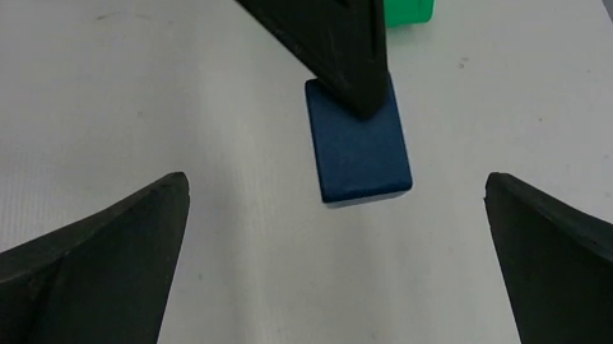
The camera is separated from the blue block by 16.0 cm.
The side-to-side move that centers the gripper on the blue block is 0.7 cm right.
